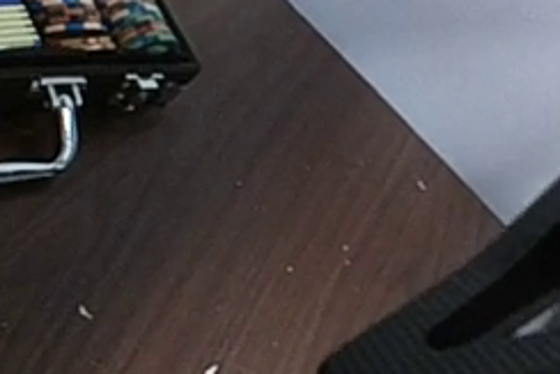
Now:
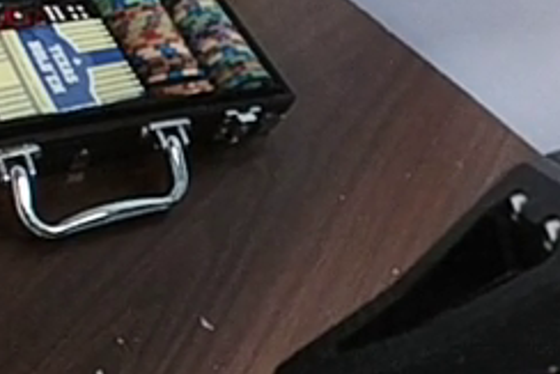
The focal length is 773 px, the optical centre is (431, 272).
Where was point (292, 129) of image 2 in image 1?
[191, 103]
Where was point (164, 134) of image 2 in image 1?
[56, 91]
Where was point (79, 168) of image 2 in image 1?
out of view
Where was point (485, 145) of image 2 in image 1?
[387, 145]
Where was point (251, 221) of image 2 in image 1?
[140, 200]
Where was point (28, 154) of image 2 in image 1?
out of view
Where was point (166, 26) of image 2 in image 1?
out of view
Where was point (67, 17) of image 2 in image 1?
out of view
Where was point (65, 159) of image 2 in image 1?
out of view
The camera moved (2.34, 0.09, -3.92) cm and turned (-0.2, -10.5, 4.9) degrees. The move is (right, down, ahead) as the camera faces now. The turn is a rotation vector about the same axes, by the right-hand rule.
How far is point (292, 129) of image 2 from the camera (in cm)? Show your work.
In image 1: (191, 103)
Lens distortion: too large to triangulate
Depth ≈ 50.6 cm
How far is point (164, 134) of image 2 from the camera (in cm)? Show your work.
In image 1: (56, 91)
Lens distortion: too large to triangulate
Depth ≈ 39.3 cm
